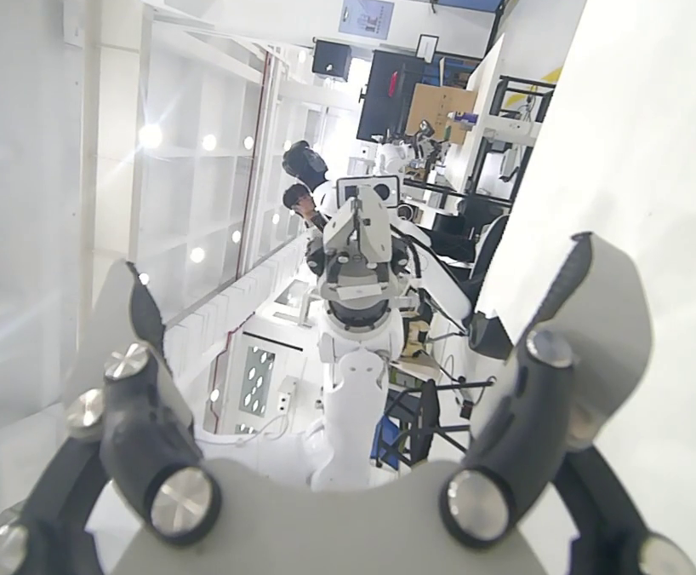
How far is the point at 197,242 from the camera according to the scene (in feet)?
14.953

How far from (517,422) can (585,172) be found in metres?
0.408

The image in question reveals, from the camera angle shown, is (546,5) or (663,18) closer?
(663,18)

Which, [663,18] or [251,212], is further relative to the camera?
[251,212]

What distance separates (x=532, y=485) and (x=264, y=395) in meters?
5.306

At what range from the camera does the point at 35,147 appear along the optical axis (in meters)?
2.833

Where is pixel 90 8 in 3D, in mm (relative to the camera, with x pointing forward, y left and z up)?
(2626, 1914, 2080)

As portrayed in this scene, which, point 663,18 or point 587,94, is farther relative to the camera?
point 587,94

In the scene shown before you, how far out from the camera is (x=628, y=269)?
81 mm

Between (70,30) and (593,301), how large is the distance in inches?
155.01

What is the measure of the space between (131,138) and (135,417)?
3631 mm

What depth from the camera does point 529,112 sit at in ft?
8.424

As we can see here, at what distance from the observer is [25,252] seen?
10.025 ft

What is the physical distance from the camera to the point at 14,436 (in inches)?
130.50

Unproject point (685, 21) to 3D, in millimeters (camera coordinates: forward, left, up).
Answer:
(255, -261, 205)

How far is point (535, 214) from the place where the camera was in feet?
1.654

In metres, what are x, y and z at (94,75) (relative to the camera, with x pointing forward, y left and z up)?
(2.830, 1.976, 1.671)

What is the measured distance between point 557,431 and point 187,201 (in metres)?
4.615

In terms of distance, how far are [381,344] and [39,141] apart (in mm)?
3579

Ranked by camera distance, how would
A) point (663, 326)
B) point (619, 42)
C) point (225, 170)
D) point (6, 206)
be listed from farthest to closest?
point (225, 170)
point (6, 206)
point (619, 42)
point (663, 326)

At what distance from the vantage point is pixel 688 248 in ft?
0.750

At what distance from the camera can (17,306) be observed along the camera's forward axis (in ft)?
10.359

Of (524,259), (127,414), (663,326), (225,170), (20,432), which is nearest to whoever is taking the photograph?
(127,414)
